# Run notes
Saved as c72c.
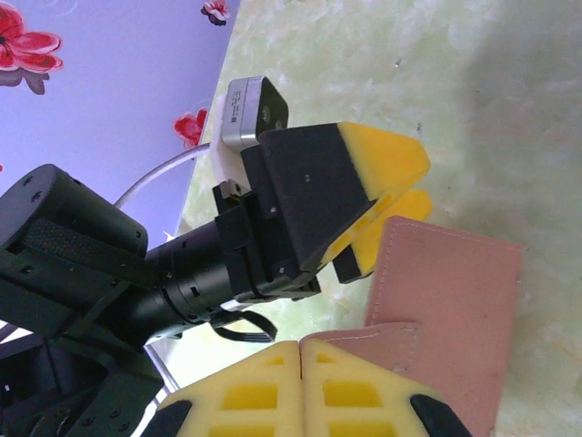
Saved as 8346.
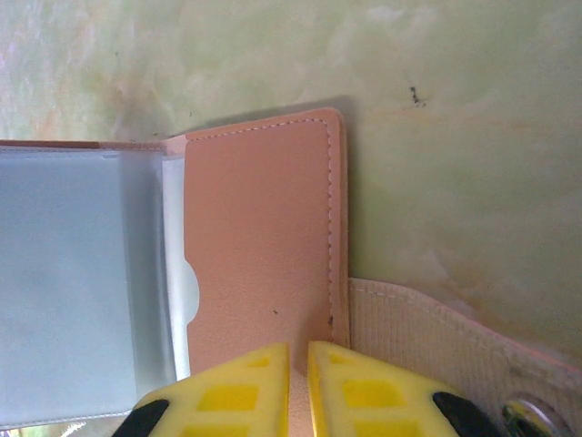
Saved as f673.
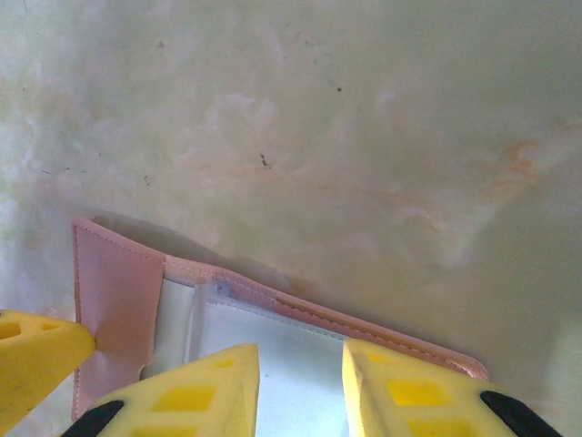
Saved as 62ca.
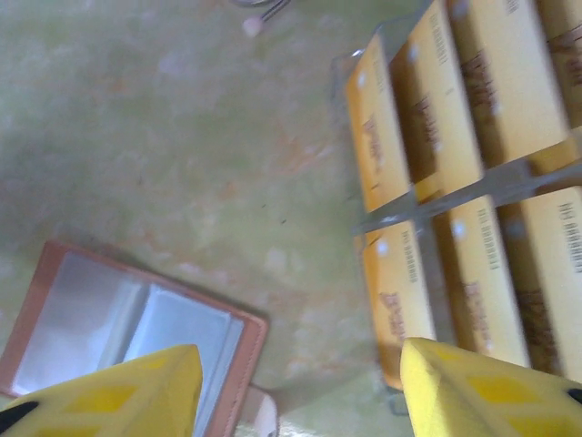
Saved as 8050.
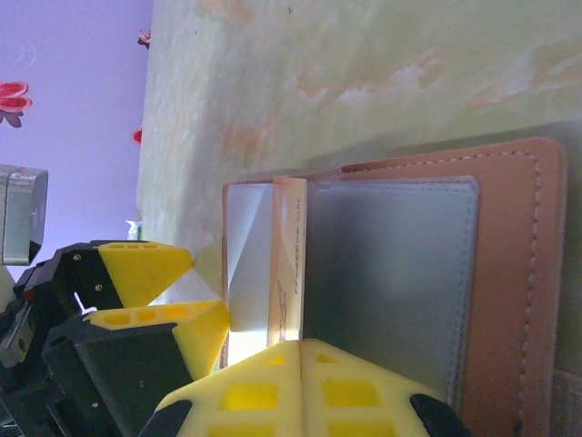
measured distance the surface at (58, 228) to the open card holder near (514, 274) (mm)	691
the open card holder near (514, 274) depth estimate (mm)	69
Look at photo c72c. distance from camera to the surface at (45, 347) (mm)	190
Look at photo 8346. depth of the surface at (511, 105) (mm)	66
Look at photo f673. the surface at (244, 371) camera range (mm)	75
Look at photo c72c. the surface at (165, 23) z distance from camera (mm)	485
